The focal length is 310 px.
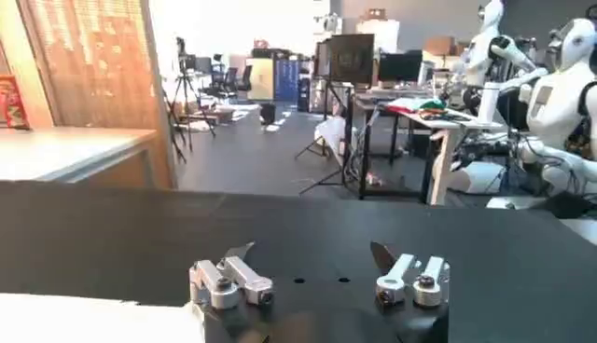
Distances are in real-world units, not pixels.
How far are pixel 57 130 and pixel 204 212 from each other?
1145mm

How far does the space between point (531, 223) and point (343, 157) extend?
1899 mm

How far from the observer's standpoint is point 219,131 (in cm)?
501.9

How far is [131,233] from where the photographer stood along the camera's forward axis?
0.527m

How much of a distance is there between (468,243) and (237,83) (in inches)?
271.87

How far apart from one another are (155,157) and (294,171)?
203.8 cm

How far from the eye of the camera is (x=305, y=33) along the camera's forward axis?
22.702 feet

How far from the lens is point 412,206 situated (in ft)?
2.114

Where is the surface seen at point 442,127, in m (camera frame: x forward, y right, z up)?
(1.488, 0.681, 0.243)

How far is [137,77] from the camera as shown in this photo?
148.0 centimetres

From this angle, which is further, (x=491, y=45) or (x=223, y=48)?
(x=223, y=48)

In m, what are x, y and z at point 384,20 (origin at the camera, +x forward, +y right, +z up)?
(6.451, 1.743, 3.286)

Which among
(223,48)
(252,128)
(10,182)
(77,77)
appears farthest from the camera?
(223,48)

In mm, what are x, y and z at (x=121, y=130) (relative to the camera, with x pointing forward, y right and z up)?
(1308, -769, 202)

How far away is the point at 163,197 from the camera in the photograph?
26.32 inches

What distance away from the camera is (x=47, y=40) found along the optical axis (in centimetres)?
136.8

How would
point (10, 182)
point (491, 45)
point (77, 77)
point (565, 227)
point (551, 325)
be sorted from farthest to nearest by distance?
point (491, 45) > point (77, 77) > point (10, 182) > point (565, 227) > point (551, 325)

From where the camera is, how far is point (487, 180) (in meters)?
2.599

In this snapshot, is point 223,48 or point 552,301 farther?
point 223,48

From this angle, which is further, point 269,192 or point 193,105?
point 193,105

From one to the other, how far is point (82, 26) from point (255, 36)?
19.092 ft

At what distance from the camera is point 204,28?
6.366 meters

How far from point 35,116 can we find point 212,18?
5.732 meters
